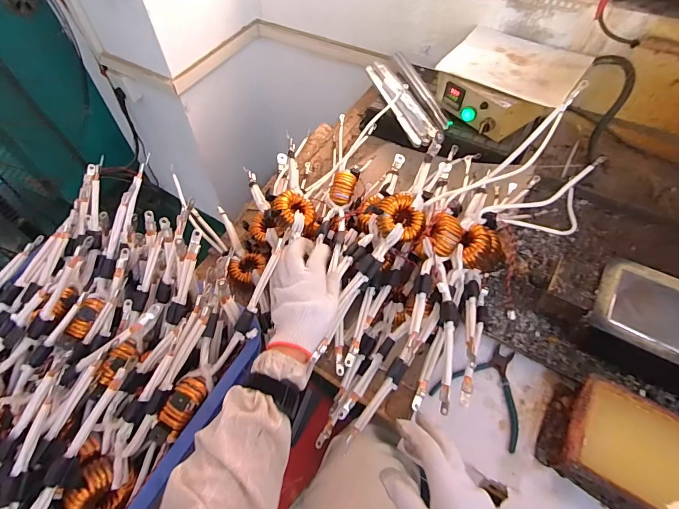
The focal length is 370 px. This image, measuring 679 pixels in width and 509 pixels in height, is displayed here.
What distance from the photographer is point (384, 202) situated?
62.4 centimetres

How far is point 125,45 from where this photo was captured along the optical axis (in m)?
1.059

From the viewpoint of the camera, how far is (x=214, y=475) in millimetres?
338

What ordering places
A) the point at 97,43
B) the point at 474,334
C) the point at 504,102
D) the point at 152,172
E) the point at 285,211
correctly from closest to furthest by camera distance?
the point at 474,334 < the point at 285,211 < the point at 504,102 < the point at 97,43 < the point at 152,172

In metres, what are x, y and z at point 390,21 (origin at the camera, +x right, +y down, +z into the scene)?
(0.127, -0.615, 1.007)

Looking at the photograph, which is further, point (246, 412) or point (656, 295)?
point (656, 295)

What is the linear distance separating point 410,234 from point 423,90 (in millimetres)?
482

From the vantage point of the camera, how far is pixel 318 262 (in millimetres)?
511

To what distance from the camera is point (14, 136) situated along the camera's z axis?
52.15 inches

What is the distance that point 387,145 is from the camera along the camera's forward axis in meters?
0.900

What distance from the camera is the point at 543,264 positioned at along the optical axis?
2.348ft

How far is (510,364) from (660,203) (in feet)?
1.670

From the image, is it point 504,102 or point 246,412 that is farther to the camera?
point 504,102

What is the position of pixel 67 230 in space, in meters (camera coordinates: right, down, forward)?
(-0.448, -0.039, 0.570)

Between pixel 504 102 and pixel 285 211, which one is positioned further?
pixel 504 102

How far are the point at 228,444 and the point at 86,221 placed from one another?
47.6 cm

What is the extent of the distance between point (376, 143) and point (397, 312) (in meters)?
0.476

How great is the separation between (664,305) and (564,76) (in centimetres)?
48.1

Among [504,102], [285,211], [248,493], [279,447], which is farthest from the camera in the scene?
[504,102]

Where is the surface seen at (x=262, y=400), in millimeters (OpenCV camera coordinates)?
(-84, 156, 389)

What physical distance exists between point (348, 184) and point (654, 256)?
0.563 metres

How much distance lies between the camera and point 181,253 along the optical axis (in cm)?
49.2

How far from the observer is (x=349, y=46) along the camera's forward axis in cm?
111.3
